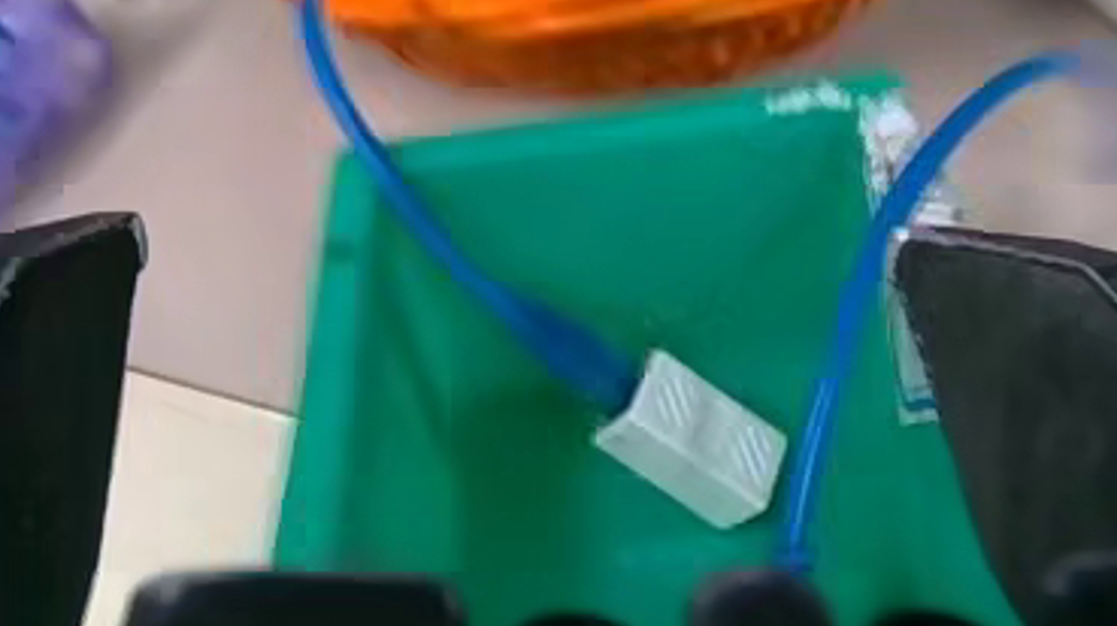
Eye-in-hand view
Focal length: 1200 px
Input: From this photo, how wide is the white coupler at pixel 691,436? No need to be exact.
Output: 2 cm
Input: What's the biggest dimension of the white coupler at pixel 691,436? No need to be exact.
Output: 3 cm
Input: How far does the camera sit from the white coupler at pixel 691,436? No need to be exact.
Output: 23 cm
